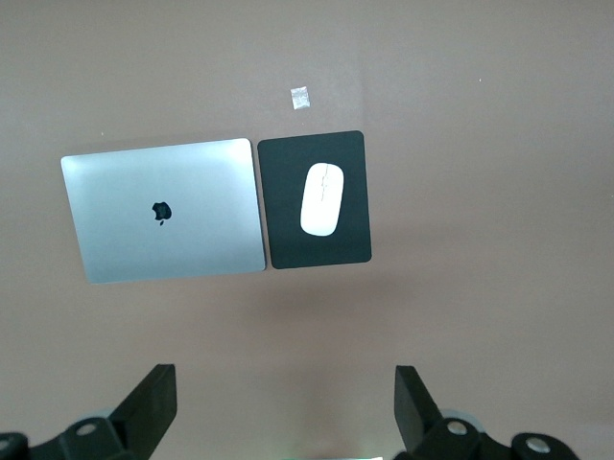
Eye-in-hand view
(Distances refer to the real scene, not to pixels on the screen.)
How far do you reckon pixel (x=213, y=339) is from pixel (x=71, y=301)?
Around 255 mm.
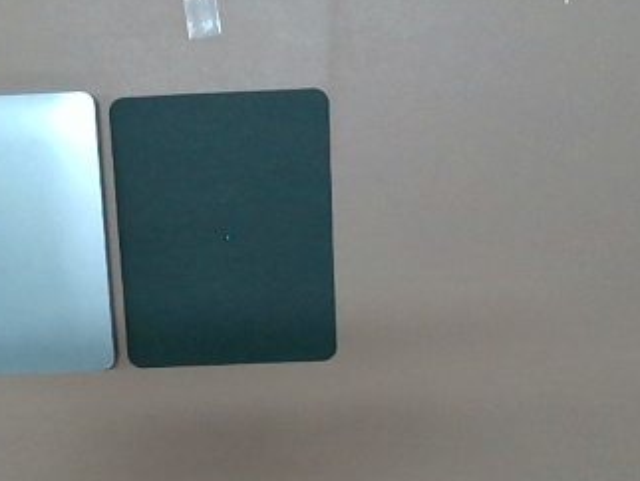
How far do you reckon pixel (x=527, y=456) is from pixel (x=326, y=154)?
Around 291 mm.
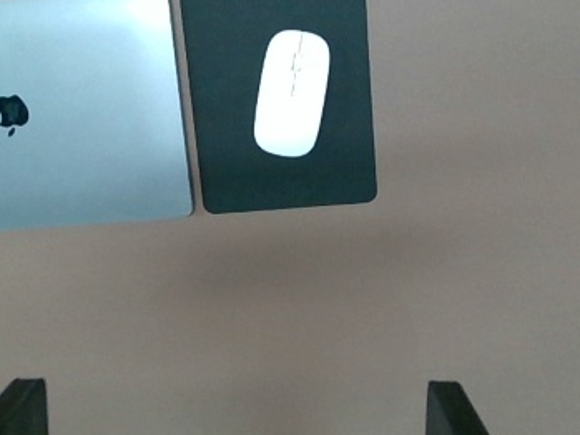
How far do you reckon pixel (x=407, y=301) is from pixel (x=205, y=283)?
Around 197 mm.
